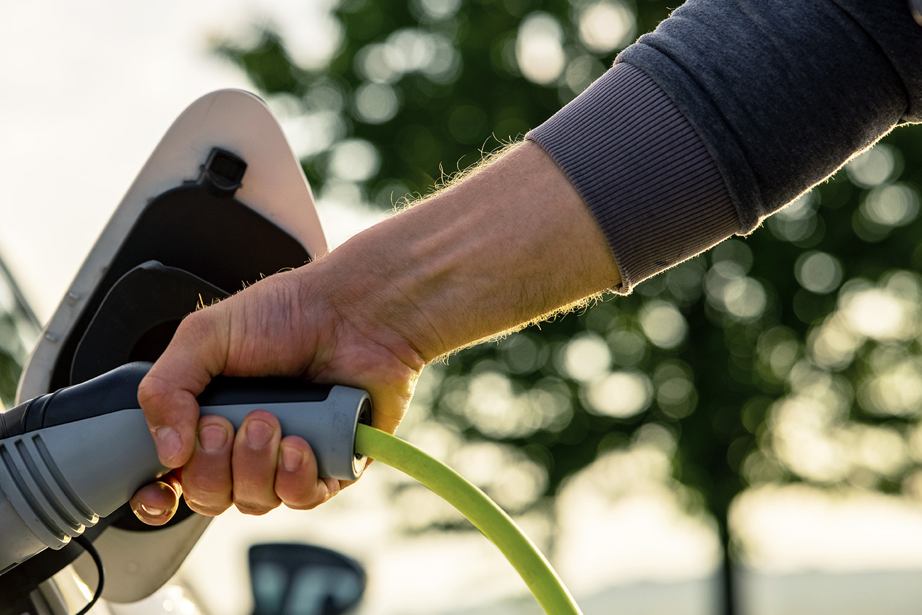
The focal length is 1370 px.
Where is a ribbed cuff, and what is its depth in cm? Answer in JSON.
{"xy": [639, 173], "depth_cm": 64.1}
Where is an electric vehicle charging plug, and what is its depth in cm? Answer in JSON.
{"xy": [103, 457], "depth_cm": 54.8}
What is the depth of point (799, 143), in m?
0.633
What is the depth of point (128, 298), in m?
0.617
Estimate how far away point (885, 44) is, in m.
0.617
